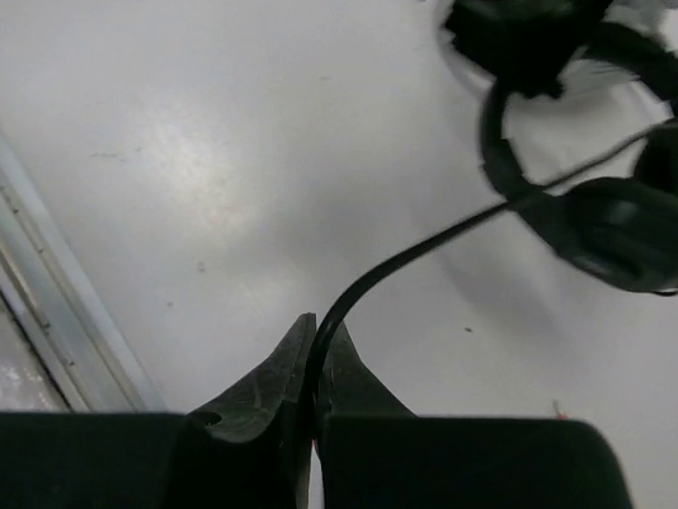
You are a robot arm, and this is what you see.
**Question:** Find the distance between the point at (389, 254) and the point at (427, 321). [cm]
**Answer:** approximately 7.2 cm

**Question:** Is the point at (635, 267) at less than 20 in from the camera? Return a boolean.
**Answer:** true

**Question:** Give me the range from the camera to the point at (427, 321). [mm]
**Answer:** approximately 462 mm

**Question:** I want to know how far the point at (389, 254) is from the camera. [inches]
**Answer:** approximately 18.3 in

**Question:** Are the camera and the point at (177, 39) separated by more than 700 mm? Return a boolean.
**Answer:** false

